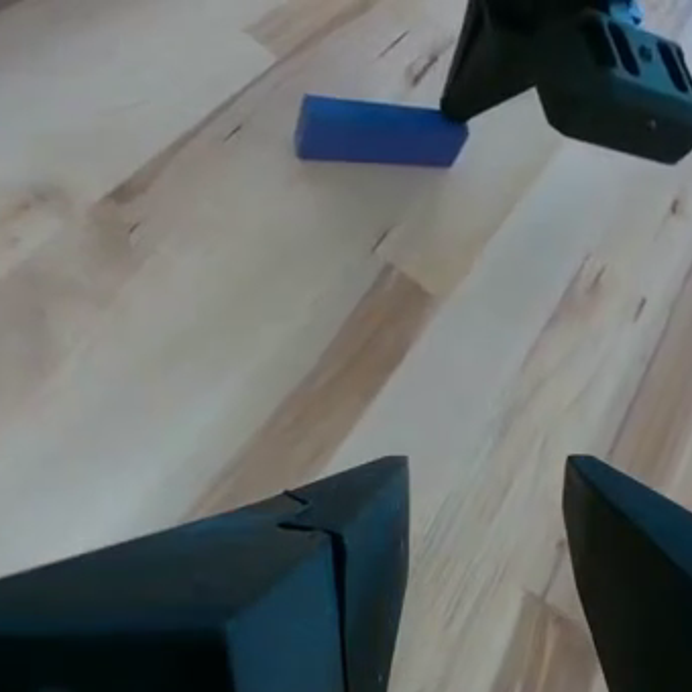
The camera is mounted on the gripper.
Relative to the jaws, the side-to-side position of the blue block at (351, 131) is 4.5 cm left.
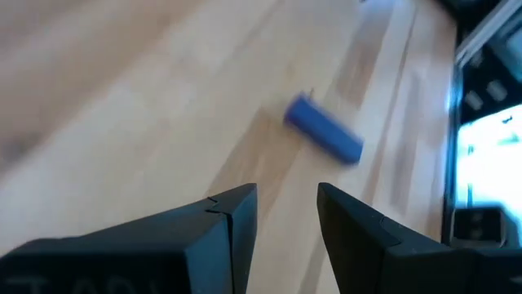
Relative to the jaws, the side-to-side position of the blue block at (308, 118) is 2.6 cm right.
